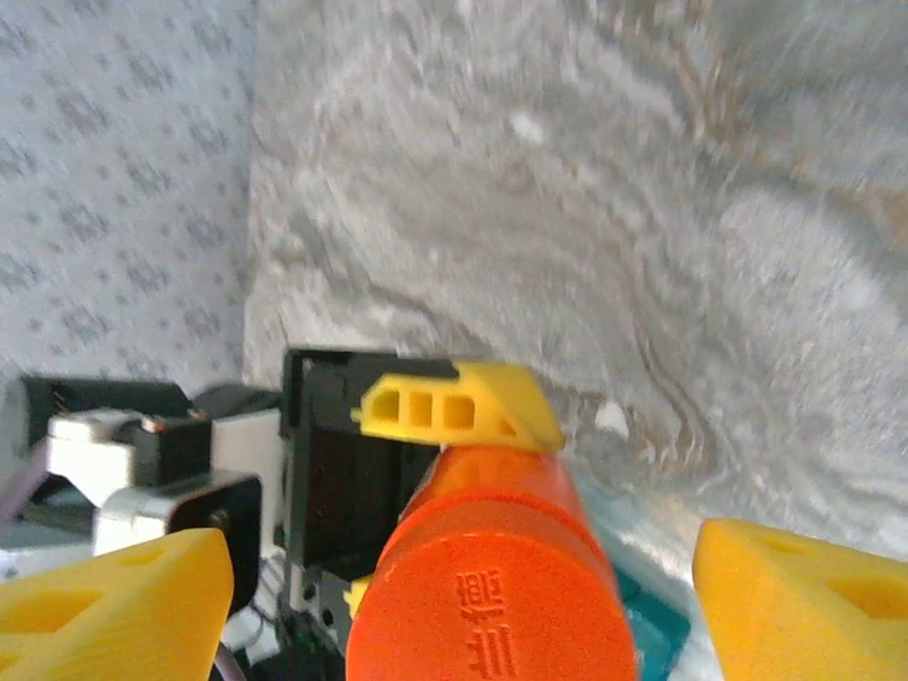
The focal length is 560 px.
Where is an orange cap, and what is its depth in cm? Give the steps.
Position in the image: (493, 585)
Endpoints: (378, 564), (609, 564)
Size in the image = 609 - 378 = 231 px
Real size ≈ 4.2 cm
Depth = focal length · real size / size in the image = 560 · 4.2 / 231 = 10.2 cm
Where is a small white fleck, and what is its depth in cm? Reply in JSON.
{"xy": [610, 414], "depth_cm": 30.0}
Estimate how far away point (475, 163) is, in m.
0.37
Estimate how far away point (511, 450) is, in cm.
15.7
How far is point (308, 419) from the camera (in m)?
0.19
